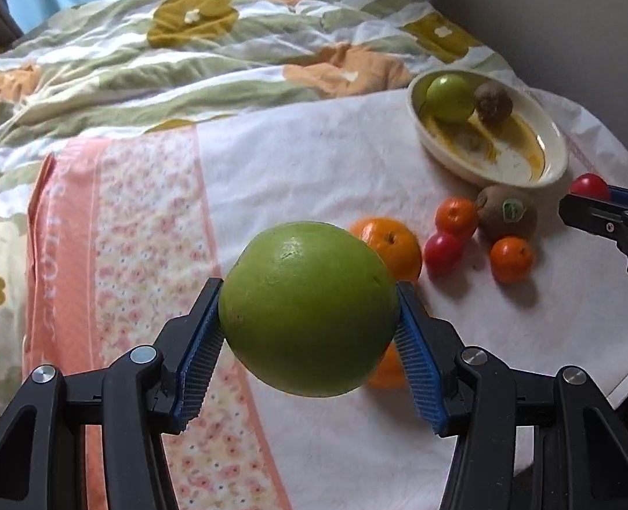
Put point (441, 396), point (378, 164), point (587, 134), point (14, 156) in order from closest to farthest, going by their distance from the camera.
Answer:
point (441, 396)
point (378, 164)
point (587, 134)
point (14, 156)

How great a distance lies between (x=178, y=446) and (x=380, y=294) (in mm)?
195

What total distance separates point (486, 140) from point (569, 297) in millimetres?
197

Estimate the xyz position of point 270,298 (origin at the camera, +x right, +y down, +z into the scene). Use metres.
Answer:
(-0.010, 0.010, 0.083)

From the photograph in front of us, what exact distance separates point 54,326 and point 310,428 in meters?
0.21

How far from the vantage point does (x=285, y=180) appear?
1.042ft

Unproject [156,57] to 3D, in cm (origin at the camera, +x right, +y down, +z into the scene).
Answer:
(-38.3, -46.0, 69.5)

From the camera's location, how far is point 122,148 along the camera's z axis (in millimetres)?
329

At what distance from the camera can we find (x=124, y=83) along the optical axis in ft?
2.09

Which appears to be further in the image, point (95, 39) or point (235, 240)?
point (95, 39)

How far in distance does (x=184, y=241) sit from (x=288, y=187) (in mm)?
104

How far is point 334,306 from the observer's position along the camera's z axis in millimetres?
85

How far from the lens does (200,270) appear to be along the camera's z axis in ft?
0.88

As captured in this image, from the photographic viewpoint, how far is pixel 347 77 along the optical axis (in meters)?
0.69

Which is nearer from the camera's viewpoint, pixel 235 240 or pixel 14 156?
pixel 235 240

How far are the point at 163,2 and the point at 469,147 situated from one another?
951mm

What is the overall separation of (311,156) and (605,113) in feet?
2.93

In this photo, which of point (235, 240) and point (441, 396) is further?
point (235, 240)

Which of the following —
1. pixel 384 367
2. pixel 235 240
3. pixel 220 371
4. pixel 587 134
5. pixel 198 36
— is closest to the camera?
pixel 384 367

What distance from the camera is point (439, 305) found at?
0.26m

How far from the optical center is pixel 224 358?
23.8cm

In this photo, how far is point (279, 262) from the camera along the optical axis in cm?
8.7

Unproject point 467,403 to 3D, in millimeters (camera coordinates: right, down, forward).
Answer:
(33, 34, 69)
